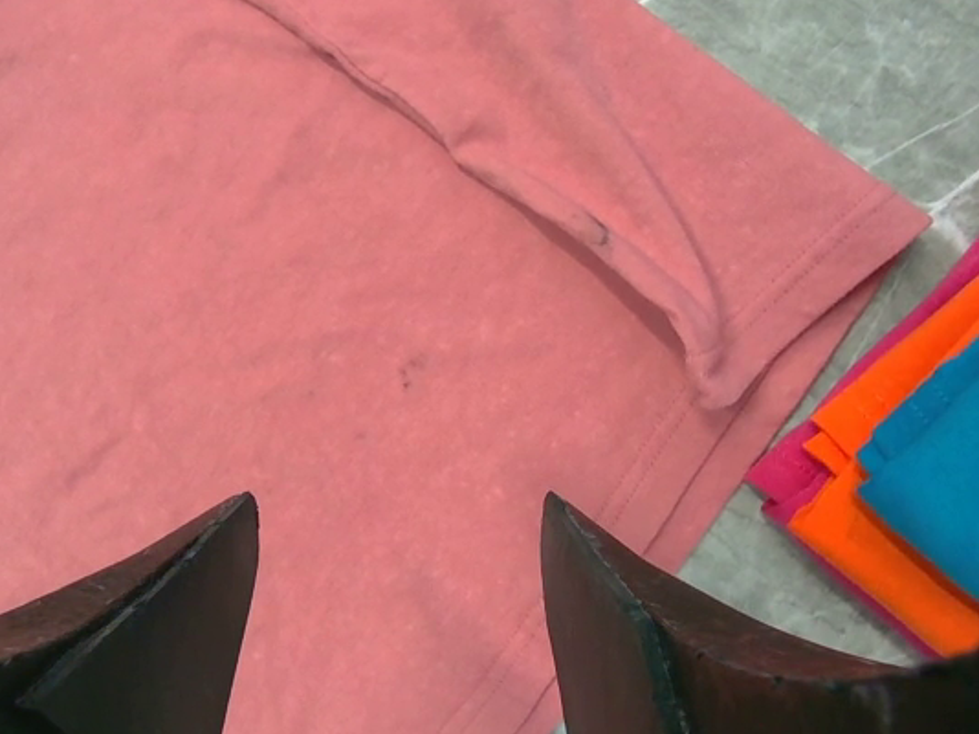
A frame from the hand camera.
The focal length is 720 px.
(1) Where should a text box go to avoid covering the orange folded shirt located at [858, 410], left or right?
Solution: left
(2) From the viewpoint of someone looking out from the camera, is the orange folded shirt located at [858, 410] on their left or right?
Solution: right
